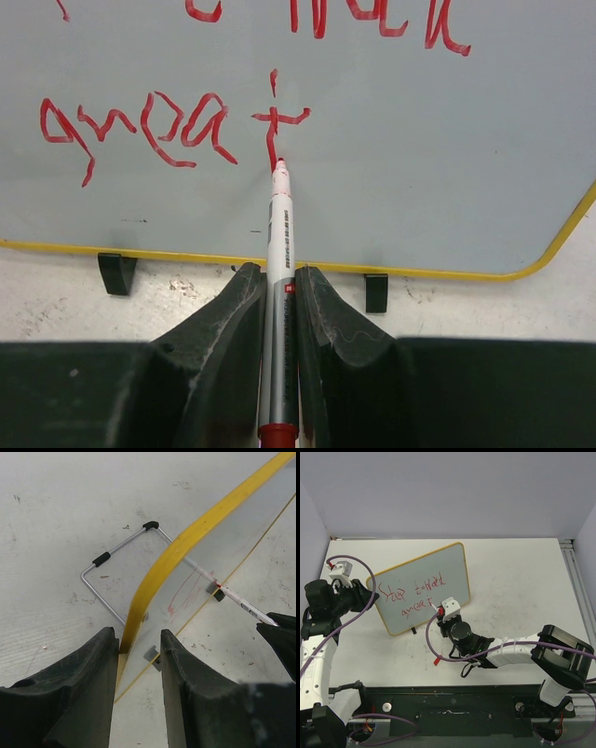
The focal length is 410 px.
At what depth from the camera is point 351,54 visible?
16.6 centimetres

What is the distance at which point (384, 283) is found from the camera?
251 mm

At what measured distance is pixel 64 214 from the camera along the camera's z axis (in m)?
0.229

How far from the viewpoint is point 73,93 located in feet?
0.593

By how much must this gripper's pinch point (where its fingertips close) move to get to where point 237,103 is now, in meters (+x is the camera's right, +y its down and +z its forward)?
(-0.021, -0.073, 0.033)

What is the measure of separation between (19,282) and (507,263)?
12.00 inches

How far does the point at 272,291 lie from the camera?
132mm

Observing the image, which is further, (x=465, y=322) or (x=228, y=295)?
(x=465, y=322)

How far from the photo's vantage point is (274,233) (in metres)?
0.159

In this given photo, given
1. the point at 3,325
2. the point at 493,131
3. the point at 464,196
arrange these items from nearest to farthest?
1. the point at 493,131
2. the point at 464,196
3. the point at 3,325

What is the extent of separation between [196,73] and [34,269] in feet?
0.586

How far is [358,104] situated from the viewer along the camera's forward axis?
0.180 m

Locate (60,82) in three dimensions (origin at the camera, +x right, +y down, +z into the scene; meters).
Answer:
(-0.107, -0.063, 0.177)

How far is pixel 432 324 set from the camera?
0.848 ft

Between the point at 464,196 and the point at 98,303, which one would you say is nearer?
the point at 464,196

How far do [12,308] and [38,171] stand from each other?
0.315ft

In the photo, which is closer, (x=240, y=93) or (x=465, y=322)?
(x=240, y=93)

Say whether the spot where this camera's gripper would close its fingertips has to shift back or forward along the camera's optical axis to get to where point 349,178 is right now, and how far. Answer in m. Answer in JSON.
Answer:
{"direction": "forward", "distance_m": 0.058}

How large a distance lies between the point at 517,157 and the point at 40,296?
0.284 m

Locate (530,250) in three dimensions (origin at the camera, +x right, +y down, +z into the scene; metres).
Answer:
(0.135, 0.015, 0.237)

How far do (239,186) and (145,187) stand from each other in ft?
0.168

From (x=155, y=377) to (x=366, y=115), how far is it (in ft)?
0.550

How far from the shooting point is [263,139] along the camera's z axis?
0.638ft

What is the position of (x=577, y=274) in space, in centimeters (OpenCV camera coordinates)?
(19.5, 3.5, 28.3)

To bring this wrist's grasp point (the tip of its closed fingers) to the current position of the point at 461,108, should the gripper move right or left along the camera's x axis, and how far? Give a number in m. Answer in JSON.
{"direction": "right", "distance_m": 0.079}

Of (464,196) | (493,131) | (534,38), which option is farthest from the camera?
(464,196)

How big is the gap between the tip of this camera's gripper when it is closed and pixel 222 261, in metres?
0.110
